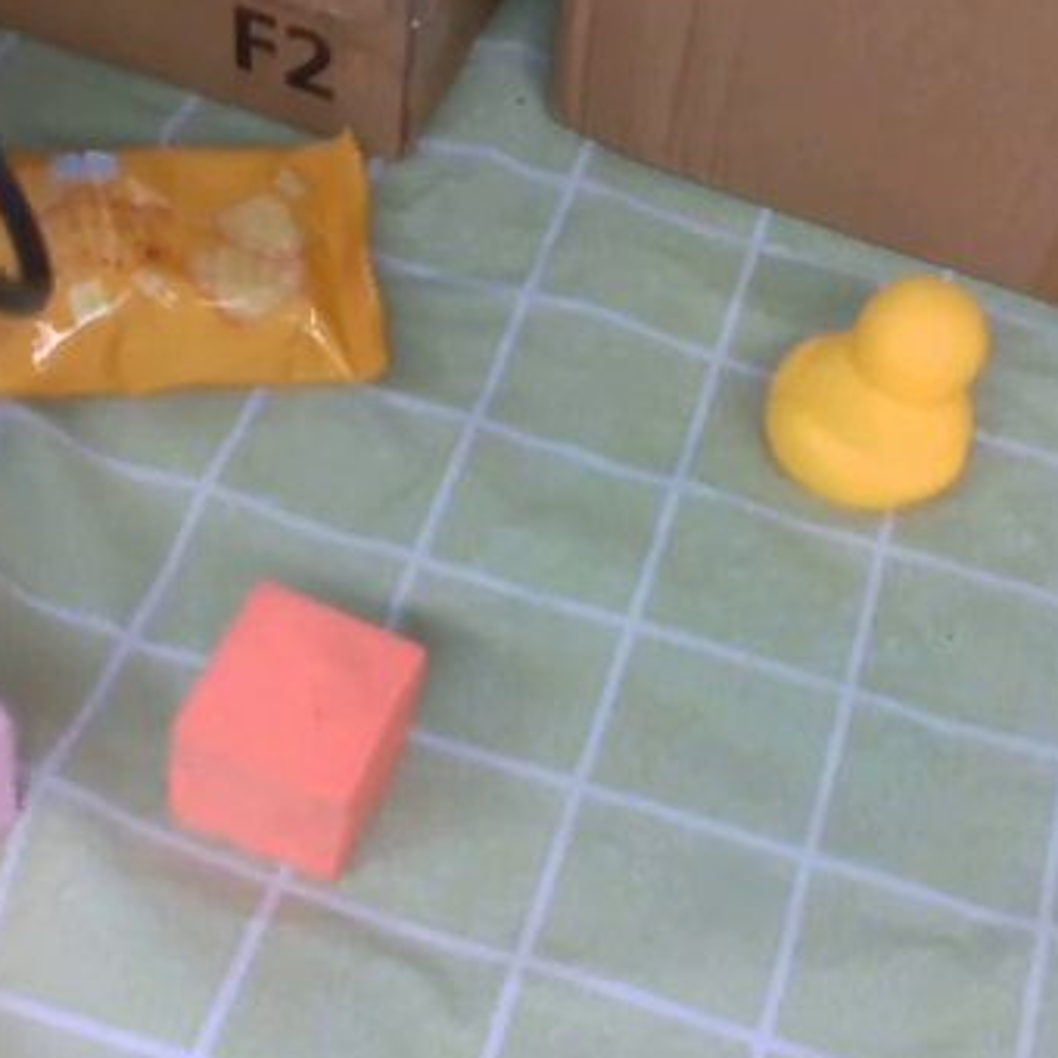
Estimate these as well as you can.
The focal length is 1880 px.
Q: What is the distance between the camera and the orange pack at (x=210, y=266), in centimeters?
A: Depth: 41 centimeters.
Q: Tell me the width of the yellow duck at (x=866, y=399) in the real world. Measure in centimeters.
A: Something like 4 centimeters.
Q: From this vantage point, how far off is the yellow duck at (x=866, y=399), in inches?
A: The camera is 16 inches from the yellow duck at (x=866, y=399).
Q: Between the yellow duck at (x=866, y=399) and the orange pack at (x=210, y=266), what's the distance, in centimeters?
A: Around 15 centimeters, point to point.
